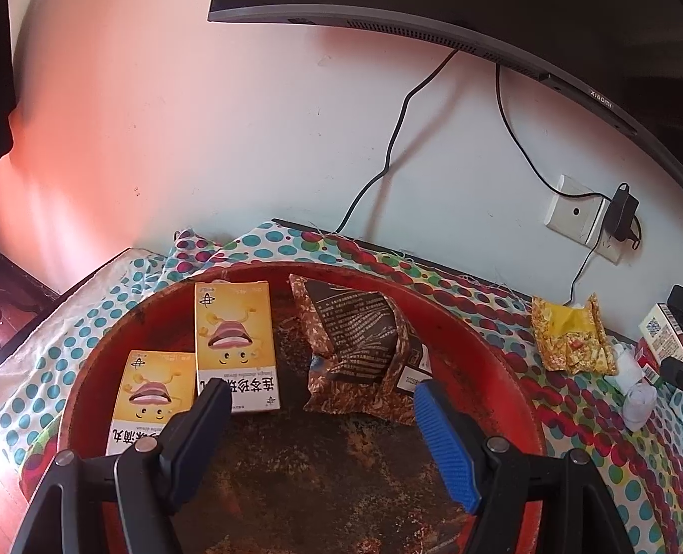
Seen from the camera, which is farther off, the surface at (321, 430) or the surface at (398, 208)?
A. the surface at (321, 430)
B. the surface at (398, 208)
B. the surface at (398, 208)
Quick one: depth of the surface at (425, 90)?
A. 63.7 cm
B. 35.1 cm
B. 35.1 cm
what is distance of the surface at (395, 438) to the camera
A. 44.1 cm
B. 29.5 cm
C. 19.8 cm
C. 19.8 cm
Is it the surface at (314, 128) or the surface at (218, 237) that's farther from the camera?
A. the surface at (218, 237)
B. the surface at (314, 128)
A. the surface at (218, 237)
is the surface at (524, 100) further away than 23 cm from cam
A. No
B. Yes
B. Yes
